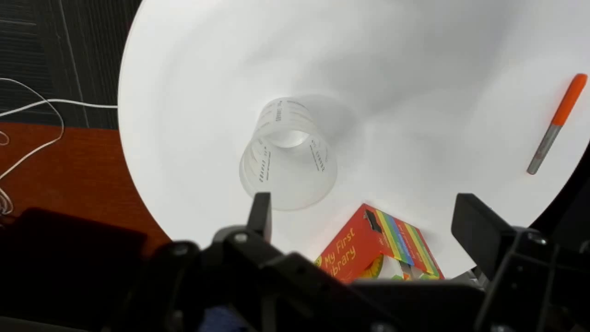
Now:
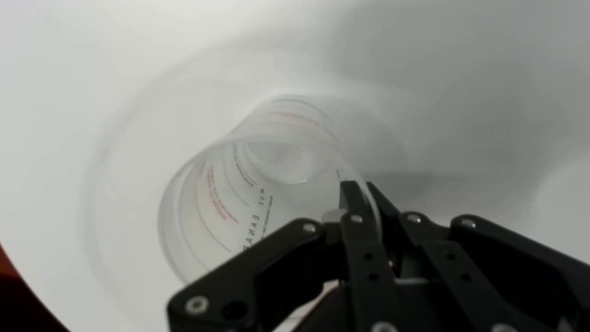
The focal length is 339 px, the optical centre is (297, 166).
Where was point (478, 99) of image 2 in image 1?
[415, 105]
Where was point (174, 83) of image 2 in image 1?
[237, 94]
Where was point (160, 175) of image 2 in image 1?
[225, 146]
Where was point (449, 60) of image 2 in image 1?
[397, 83]
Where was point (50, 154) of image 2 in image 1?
[164, 133]
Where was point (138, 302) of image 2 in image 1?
[208, 221]
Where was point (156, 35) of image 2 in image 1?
[229, 69]
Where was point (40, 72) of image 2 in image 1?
[163, 88]
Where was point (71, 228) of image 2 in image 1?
[172, 175]
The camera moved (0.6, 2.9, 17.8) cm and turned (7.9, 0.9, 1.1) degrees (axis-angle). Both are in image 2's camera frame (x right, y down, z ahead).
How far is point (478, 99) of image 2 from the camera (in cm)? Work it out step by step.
Match in image 1: (415, 105)
Lens distortion: small
Without the rotation = (415, 105) rotated by (-7.9, -0.9, -1.1) degrees = (407, 150)
Parallax in x = 407 - 478 = -71 px
Pixels from centre = 407 - 297 = 110 px
Depth = (focal length * move right - pixels from centre * move ahead) / parallax = (339 * 0.6 - 110 * 17.8) / (-71) = (203.4 - 1958) / (-71) = -1754.6 / (-71) = 24.7 cm
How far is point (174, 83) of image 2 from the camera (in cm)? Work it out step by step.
Match in image 1: (237, 94)
Lens distortion: small
Without the rotation = (237, 94) rotated by (-7.9, -0.9, -1.1) degrees = (232, 143)
Parallax in y = 143 - 83 = 60 px
Pixels from centre = 143 - 166 = -23 px
Depth = (focal length * move down - pixels from centre * move ahead) / parallax = (339 * 2.9 - (-23) * 17.8) / 60 = (983.1 - (-409.4)) / 60 = 1392.5 / 60 = 23.2 cm
